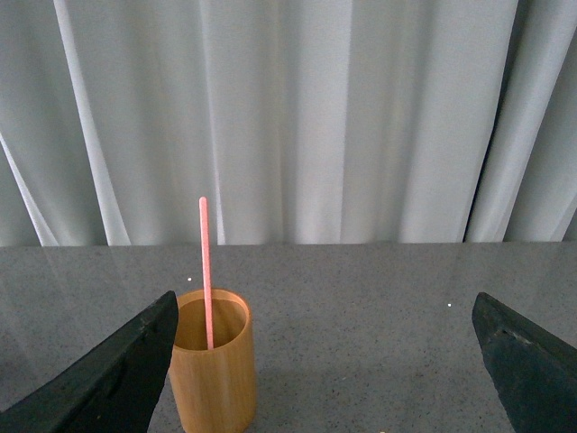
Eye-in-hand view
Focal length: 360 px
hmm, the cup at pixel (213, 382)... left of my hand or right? left
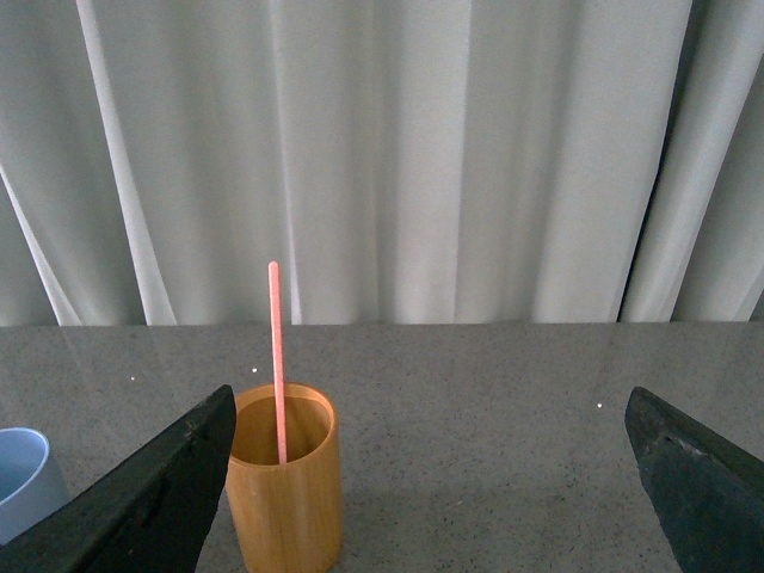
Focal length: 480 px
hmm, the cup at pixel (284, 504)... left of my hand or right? left
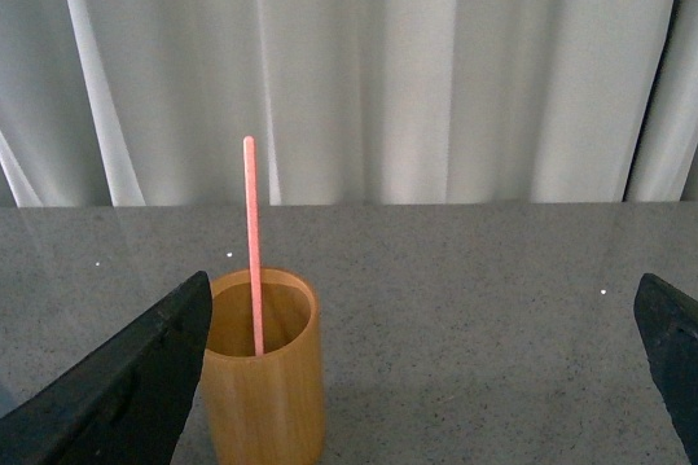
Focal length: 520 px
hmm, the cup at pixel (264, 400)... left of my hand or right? left
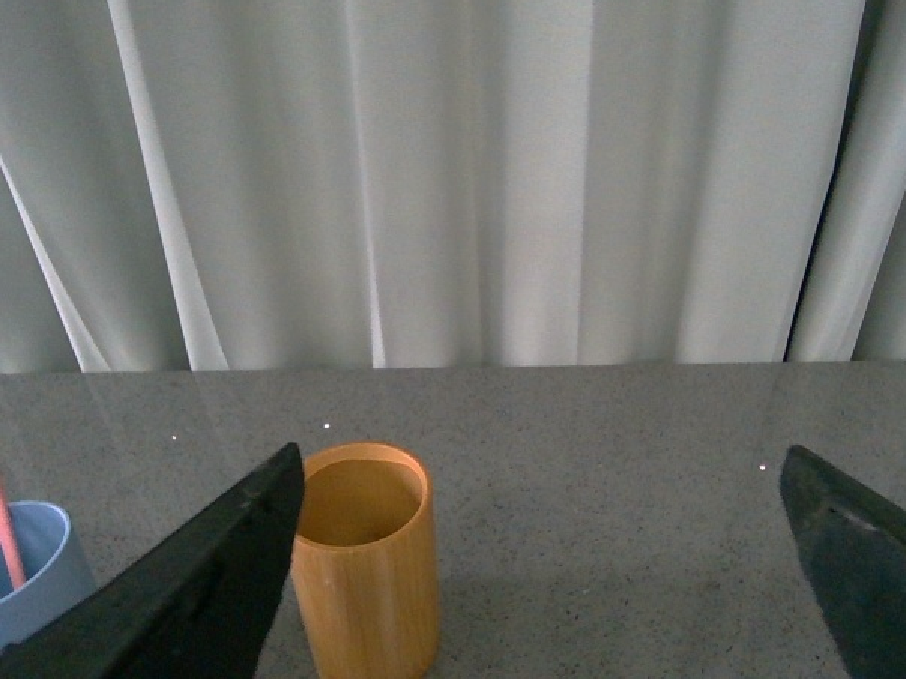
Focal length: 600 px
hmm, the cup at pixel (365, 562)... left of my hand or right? left
